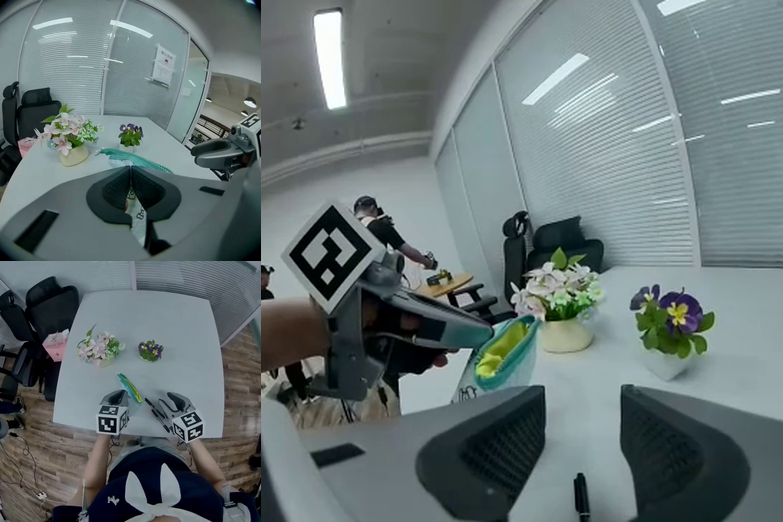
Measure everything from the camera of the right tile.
Query: From the camera, how far is the surface at column 492, row 112?
Result: 160.0 cm
Query: From the camera, how far is the surface at column 618, row 392?
Result: 28.3 cm
Query: From the camera, how far is the surface at column 532, row 92?
Result: 117.9 cm
Query: From the camera, how far is the surface at column 606, row 230?
Result: 101.3 cm
Query: From the camera, how far is the surface at column 764, row 178?
Result: 39.9 cm
